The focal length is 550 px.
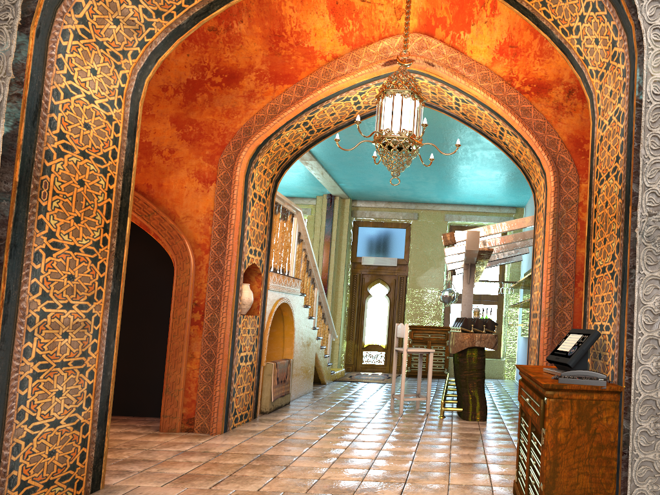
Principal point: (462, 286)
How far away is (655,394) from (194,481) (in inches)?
143

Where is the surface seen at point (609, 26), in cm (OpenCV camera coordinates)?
(93, -169, 357)

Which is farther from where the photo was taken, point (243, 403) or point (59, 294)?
point (243, 403)

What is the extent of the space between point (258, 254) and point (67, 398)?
351 centimetres

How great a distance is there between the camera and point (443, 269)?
14179mm

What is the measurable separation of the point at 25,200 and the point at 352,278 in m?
11.0

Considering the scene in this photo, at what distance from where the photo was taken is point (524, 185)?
1206 cm

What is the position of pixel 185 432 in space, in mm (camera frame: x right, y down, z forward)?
(-3096, 1650, 6206)

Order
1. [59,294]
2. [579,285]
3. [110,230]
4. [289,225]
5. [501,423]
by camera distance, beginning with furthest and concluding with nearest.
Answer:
1. [289,225]
2. [501,423]
3. [579,285]
4. [110,230]
5. [59,294]

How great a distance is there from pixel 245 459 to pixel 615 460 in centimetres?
360

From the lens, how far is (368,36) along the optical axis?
6384 mm

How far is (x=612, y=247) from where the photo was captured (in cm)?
353

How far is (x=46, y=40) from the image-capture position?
3351 mm

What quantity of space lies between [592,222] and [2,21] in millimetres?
3892

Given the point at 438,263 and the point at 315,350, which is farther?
the point at 438,263

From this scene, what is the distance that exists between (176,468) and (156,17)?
11.9ft

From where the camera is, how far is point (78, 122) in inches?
144

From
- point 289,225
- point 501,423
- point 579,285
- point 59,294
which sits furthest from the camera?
point 289,225

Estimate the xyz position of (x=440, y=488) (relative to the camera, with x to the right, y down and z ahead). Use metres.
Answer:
(-0.15, 1.66, 4.53)

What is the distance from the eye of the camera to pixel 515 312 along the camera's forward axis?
14119 millimetres

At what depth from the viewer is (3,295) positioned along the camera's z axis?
10.3ft

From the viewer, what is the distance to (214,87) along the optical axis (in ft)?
21.2
